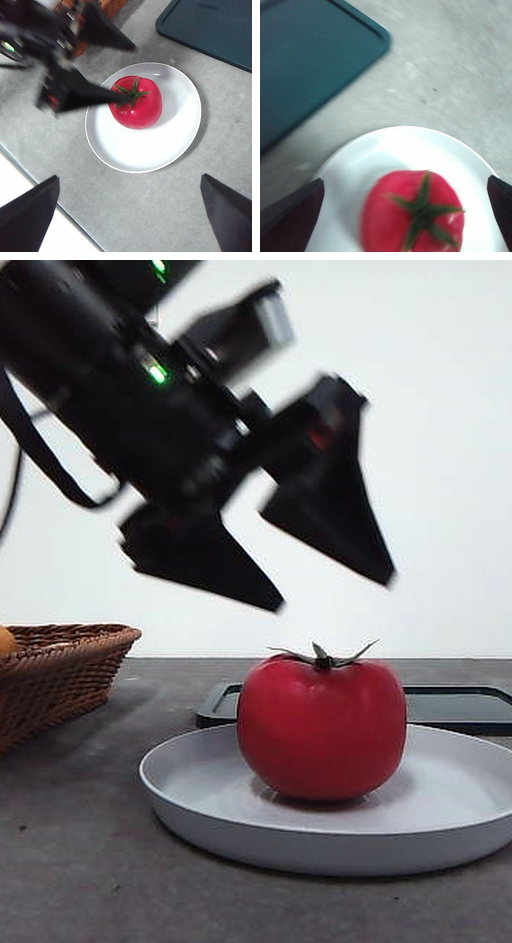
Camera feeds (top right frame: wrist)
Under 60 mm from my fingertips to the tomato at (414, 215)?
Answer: yep
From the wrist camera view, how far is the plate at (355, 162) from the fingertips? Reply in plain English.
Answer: Distance from the fingertips to the plate at (355, 162): 115 mm.
